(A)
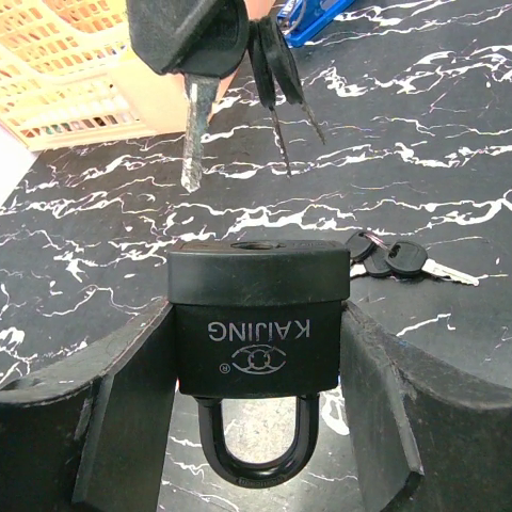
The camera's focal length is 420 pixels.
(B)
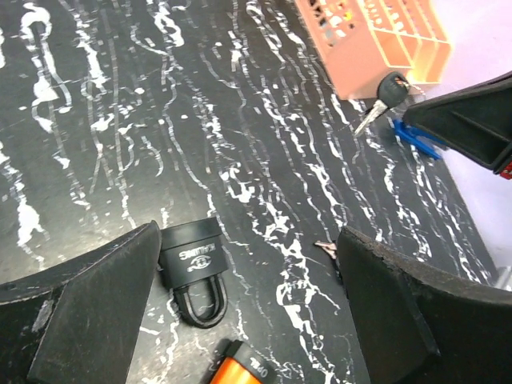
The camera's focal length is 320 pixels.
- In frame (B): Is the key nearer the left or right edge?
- right
